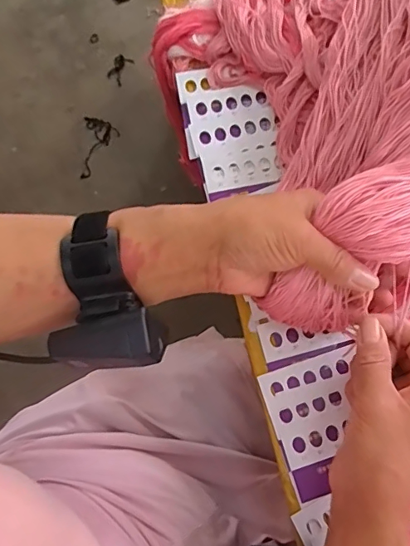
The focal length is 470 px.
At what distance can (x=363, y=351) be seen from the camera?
28.8 cm

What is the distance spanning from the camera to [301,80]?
0.39m

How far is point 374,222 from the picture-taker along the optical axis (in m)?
0.28

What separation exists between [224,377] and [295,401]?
0.401 feet

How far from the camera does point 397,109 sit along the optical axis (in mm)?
316

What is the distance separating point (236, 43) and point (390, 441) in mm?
356

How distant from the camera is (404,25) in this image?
32.4cm

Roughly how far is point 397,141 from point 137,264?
19.4 cm

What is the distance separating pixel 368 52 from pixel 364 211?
14.2 cm

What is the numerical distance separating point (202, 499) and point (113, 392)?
5.33 inches

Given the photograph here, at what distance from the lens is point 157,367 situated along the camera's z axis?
483 mm

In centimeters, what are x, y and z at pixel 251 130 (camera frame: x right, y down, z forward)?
(4.4, -12.2, 42.2)

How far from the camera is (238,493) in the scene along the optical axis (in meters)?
0.42

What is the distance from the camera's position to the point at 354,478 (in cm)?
25.6

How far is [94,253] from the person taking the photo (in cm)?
30.4

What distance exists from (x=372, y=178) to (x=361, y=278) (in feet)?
0.21

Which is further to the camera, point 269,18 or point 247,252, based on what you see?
point 269,18

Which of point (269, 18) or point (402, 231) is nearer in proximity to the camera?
point (402, 231)

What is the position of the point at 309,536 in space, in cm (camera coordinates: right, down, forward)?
(7.6, 19.1, 31.2)

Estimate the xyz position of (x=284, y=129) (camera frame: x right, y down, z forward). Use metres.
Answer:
(0.070, -0.118, 0.397)
